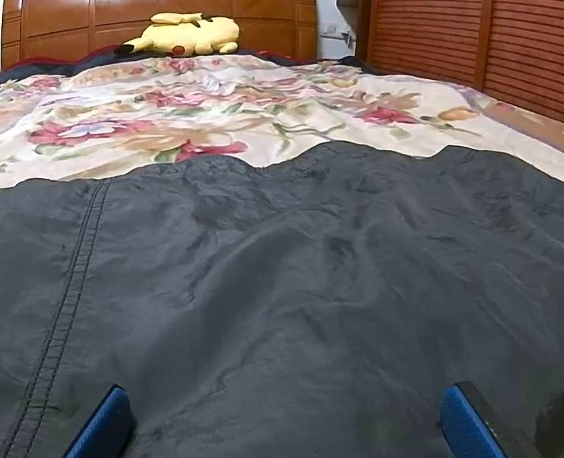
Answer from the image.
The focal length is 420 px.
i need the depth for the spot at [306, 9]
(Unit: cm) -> Approximately 181.5 centimetres.
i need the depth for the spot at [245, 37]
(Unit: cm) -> Approximately 174.3 centimetres.
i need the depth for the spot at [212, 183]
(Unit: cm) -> Approximately 27.4 centimetres.
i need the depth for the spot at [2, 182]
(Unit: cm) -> Approximately 39.0 centimetres.
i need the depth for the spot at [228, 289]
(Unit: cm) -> Approximately 16.6 centimetres.
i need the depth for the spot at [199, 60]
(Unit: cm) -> Approximately 146.6 centimetres.
